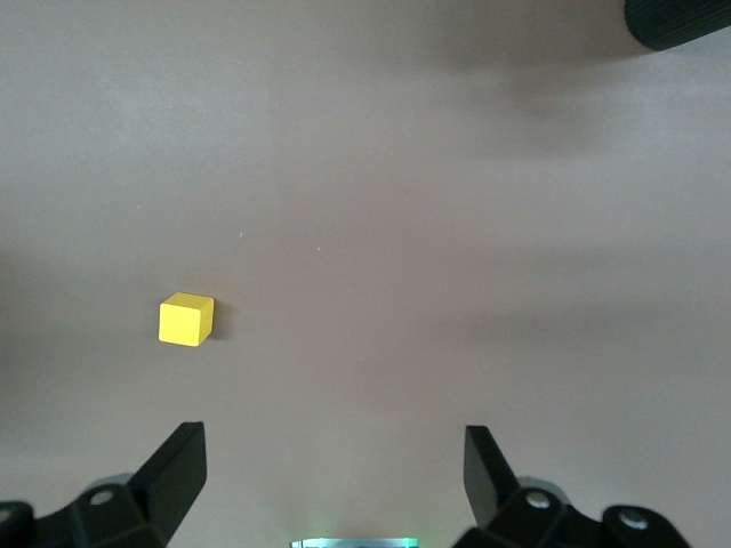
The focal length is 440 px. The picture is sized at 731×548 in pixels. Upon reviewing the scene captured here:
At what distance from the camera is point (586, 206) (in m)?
0.545

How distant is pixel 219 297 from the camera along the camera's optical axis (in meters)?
0.578

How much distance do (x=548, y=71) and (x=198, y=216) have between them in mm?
453

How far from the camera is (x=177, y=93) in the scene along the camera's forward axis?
0.515 m

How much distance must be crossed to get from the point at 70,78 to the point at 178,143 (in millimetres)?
141

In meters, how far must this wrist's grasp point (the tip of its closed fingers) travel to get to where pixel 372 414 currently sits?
0.477

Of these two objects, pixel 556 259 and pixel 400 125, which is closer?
pixel 400 125

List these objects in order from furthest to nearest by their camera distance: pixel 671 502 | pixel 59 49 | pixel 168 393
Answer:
pixel 671 502
pixel 168 393
pixel 59 49

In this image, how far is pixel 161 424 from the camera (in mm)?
626

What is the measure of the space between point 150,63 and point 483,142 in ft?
1.313

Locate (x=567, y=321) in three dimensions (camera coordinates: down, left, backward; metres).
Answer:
(0.060, -0.263, -0.583)

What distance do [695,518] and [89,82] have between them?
3.350 ft

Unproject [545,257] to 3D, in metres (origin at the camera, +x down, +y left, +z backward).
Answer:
(-0.023, -0.225, -0.562)

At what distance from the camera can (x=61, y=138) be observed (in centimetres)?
52.8

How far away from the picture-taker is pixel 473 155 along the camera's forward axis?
0.531 metres

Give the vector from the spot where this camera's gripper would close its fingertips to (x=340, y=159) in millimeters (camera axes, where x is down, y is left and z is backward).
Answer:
(-200, 22, -369)

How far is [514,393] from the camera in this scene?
2.002 ft

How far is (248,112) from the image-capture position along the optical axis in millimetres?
520

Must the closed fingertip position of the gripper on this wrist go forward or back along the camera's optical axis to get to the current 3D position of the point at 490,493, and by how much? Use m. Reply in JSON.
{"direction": "back", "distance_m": 0.047}

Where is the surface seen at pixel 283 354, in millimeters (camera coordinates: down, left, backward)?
(106, 114, -598)

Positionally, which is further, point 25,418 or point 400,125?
point 25,418

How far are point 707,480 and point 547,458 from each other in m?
0.240

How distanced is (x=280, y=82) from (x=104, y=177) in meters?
0.247

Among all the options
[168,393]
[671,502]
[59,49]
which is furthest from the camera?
[671,502]

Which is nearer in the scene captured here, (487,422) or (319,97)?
(319,97)

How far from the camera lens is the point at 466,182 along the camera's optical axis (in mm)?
539

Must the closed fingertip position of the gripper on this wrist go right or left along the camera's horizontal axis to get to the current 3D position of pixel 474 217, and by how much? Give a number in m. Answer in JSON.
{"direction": "right", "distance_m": 0.143}
